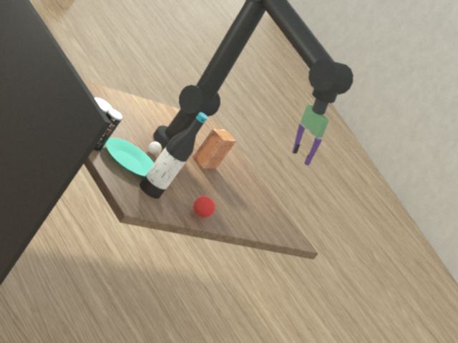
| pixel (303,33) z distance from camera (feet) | 11.5 |
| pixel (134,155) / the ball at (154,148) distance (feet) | 0.3 |
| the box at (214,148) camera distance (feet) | 12.6 |
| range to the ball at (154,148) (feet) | 12.1 |
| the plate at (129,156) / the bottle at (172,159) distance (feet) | 0.8 |
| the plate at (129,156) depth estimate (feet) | 11.8 |
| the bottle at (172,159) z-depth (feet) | 11.1 |
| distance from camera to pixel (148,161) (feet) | 11.8 |
